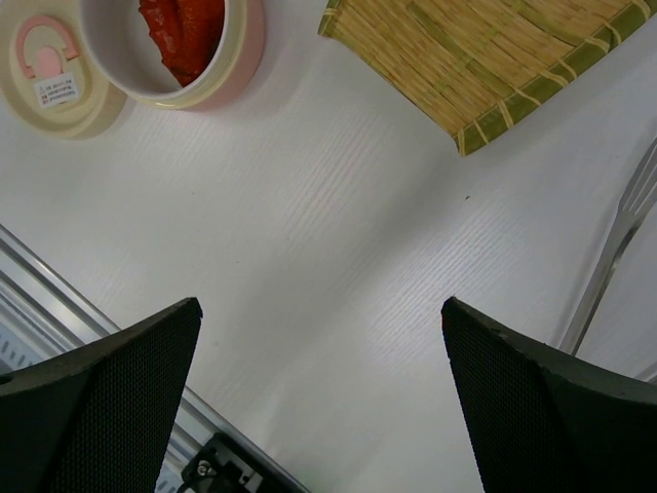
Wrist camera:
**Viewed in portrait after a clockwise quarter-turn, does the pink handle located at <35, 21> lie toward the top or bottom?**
Top

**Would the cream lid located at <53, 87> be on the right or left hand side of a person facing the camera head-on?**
Right

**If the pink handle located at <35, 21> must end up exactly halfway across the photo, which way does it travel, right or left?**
Right

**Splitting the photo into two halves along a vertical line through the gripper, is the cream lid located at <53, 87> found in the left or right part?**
Left

